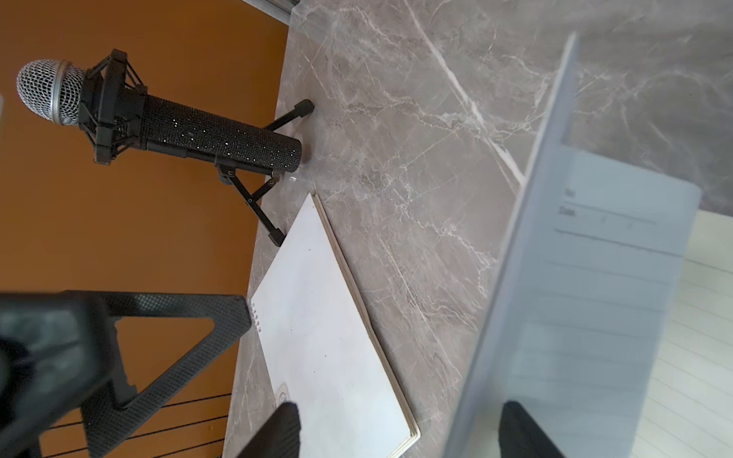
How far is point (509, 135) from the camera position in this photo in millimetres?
214

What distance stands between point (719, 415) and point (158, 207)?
0.596 metres

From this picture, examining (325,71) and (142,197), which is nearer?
(325,71)

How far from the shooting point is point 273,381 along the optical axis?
0.417 meters

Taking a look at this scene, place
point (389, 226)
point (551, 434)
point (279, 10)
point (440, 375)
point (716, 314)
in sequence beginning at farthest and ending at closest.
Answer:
point (279, 10), point (389, 226), point (440, 375), point (716, 314), point (551, 434)

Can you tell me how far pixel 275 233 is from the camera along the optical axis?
457 millimetres

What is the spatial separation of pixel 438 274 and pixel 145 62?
50.1 centimetres

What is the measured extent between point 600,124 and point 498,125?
0.064 metres

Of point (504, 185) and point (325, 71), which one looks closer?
point (504, 185)

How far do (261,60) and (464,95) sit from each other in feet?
1.432

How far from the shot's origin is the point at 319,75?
0.444m

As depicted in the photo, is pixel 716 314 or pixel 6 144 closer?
pixel 716 314

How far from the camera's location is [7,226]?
44.1 cm

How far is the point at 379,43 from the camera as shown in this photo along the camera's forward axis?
1.136 feet

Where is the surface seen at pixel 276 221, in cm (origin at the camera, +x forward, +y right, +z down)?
(49.5, -12.4, -1.0)

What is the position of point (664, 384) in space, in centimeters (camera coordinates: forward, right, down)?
(13.7, 13.2, 6.4)

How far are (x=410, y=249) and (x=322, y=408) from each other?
171mm

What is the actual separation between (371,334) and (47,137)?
0.460 m

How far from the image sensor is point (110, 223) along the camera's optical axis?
1.611ft

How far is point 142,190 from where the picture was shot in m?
0.506

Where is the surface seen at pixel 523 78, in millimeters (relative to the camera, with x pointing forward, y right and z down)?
(212, 103, -92)

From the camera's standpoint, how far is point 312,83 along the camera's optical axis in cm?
45.8

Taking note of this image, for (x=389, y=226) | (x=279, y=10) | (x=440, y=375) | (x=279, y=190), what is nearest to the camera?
(x=440, y=375)
